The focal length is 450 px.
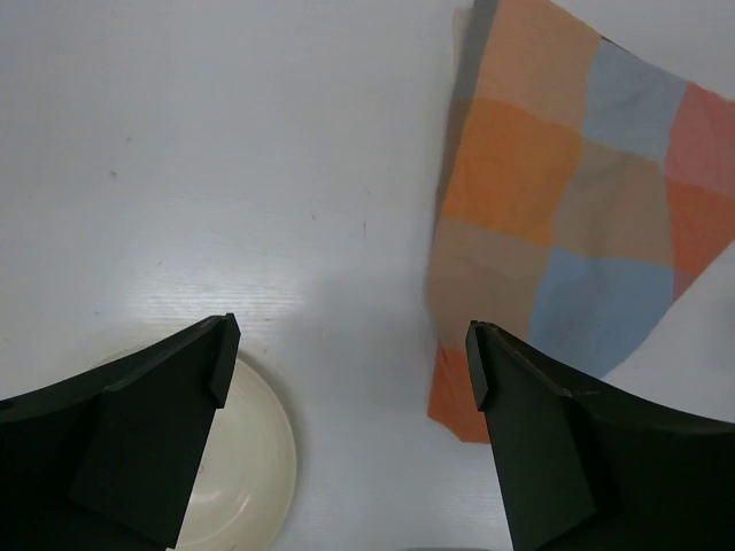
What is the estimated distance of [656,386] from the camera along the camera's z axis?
40.3 centimetres

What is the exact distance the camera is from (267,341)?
37.7cm

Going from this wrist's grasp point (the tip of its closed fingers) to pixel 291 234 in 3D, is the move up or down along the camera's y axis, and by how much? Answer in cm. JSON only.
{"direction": "up", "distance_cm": 5.5}

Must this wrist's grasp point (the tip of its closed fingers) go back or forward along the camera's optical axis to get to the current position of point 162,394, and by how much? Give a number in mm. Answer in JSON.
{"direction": "back", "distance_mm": 45}

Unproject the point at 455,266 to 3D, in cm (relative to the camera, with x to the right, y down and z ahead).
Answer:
(7.5, -1.1, 38.4)

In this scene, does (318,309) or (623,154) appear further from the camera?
(623,154)

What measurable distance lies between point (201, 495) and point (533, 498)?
342mm

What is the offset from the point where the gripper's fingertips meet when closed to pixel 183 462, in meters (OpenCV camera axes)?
(-0.042, 0.031, -0.033)

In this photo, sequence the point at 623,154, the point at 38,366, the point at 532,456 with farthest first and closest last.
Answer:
1. the point at 623,154
2. the point at 38,366
3. the point at 532,456

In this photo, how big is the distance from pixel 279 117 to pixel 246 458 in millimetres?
289

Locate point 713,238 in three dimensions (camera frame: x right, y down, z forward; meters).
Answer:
(0.322, -0.039, 0.415)

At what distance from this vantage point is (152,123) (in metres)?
0.378

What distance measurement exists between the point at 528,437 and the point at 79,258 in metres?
0.383

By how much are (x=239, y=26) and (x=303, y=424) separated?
1.139 ft

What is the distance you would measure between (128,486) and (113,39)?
0.415 meters

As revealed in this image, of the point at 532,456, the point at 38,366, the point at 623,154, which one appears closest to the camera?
the point at 532,456

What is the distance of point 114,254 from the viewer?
36.9 centimetres

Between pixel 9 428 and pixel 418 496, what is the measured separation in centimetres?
37.2

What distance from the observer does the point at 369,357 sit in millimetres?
381

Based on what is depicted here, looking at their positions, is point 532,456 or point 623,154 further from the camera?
point 623,154

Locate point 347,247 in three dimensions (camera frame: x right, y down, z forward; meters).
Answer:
(-0.017, -0.028, 0.388)

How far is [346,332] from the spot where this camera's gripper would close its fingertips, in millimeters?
233

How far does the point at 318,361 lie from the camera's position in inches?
14.96

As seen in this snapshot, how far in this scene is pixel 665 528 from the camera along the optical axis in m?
0.059

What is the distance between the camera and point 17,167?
0.365 meters

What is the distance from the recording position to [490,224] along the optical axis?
0.381 meters
